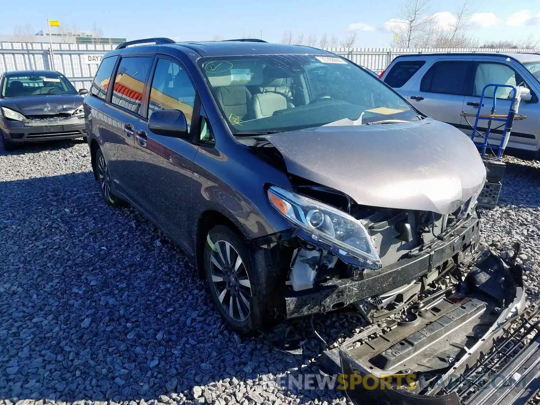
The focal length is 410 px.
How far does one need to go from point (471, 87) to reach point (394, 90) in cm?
413

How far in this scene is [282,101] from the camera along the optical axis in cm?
333

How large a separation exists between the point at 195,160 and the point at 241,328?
125cm

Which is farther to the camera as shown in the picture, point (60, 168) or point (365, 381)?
point (60, 168)

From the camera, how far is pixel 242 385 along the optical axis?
8.44ft

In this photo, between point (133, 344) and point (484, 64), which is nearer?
point (133, 344)

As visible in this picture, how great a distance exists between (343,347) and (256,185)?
107 cm

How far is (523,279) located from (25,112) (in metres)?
9.42

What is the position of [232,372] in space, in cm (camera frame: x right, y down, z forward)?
(-24, 110, 268)

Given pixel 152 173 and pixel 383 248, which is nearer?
pixel 383 248

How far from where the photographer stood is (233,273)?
2.84m

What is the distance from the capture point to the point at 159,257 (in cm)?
421

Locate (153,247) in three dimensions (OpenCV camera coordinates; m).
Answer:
(-1.24, 0.48, 4.42)

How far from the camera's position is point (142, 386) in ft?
8.46

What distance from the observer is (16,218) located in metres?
5.38

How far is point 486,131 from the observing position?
22.6 feet

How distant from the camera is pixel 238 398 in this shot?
8.13 ft

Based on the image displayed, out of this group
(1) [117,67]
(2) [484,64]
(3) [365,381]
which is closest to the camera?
(3) [365,381]

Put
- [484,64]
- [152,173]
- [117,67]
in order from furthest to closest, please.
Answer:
[484,64] > [117,67] > [152,173]

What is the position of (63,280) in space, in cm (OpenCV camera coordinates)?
(-192, 72, 384)

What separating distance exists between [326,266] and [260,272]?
40cm

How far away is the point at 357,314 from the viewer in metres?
2.54

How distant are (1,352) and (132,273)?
1247 mm
